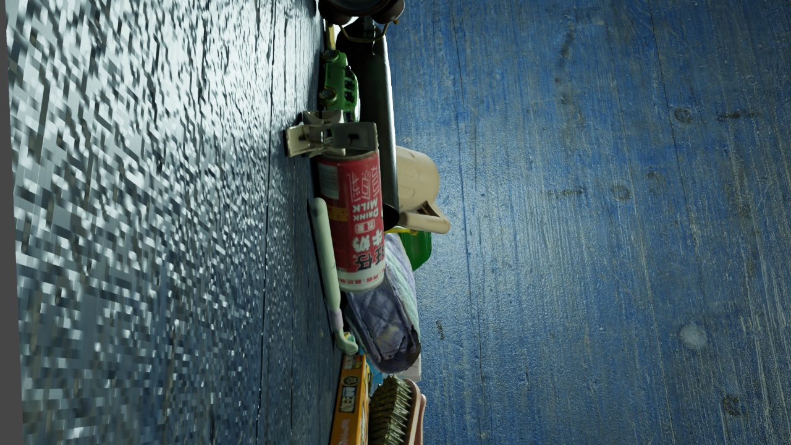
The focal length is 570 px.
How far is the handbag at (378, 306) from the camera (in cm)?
69.7
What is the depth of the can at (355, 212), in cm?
49.5
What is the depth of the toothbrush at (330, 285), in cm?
48.7
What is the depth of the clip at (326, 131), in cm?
39.3
